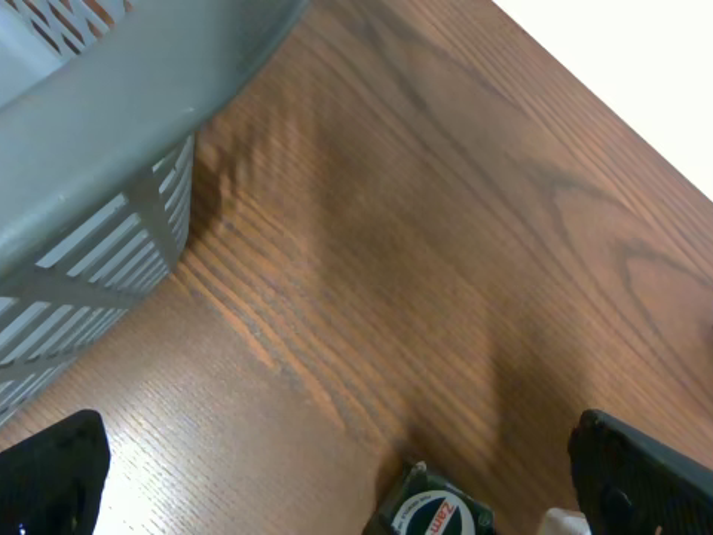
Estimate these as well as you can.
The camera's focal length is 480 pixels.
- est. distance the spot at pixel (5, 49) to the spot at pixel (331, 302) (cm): 28.0
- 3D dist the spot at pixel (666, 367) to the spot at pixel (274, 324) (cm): 31.4
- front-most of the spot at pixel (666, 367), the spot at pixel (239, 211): spot at pixel (239, 211)
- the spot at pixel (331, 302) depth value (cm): 34.5
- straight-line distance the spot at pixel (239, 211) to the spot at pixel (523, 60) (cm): 27.5
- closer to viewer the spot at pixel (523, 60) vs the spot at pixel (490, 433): spot at pixel (490, 433)
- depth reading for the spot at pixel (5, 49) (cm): 31.1
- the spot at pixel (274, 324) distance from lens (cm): 33.3
